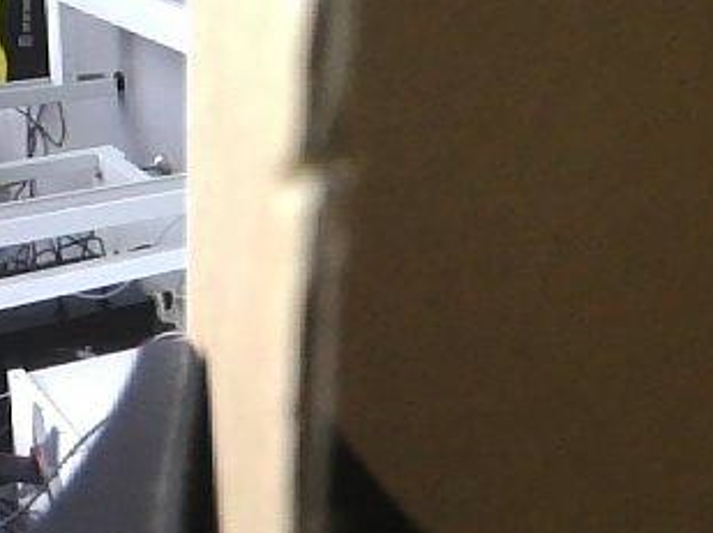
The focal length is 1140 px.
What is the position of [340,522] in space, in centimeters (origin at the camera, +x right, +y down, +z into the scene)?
(-0.1, 1.8, 8.5)

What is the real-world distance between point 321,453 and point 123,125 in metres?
2.978

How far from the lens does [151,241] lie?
2.454m

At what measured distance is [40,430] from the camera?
5.976 feet

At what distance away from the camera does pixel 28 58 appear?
10.528 ft

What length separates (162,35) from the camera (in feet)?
7.567

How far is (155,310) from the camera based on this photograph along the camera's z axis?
2414mm

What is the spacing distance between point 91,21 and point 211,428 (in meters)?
3.026

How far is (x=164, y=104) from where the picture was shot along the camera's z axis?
2.708 m

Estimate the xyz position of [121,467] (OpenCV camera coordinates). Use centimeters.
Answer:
(-1.9, 1.6, 9.1)

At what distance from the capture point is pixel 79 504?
0.085m

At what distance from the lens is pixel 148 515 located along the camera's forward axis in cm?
8.4

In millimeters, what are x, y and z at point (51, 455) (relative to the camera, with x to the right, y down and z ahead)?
(-465, 290, 1755)

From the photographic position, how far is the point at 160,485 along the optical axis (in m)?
0.088
